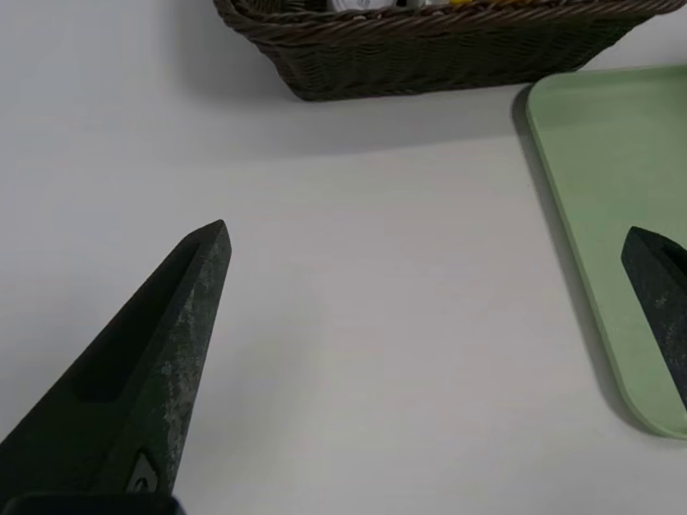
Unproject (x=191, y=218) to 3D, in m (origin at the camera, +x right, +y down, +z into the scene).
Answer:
(-0.100, -0.026, 0.360)

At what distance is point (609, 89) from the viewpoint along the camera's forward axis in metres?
0.397

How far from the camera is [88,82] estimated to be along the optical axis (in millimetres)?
417

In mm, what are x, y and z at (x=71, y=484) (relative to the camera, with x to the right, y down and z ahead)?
(-32, 27, 64)

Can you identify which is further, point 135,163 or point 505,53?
point 135,163

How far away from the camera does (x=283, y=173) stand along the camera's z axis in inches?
14.73

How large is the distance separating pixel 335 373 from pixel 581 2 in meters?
0.265

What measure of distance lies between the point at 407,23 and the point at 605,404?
24.8 cm

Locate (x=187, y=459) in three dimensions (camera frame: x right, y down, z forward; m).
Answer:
(-0.084, 0.110, 0.293)

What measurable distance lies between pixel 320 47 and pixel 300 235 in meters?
0.117

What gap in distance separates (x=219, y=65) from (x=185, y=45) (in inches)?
1.44

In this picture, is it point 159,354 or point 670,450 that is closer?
point 159,354

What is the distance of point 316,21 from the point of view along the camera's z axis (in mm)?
299

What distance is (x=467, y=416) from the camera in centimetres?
29.6

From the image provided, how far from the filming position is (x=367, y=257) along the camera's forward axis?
1.124ft

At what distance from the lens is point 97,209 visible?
0.366m

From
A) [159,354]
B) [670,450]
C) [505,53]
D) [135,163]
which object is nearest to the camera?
[159,354]

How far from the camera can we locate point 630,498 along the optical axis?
0.895 feet

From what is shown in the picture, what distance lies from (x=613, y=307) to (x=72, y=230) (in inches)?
13.85

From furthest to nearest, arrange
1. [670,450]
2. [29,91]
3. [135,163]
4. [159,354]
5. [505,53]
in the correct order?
[29,91] → [135,163] → [505,53] → [670,450] → [159,354]

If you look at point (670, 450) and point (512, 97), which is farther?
point (512, 97)

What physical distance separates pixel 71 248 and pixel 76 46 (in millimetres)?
185

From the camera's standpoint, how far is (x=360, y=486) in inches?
11.13
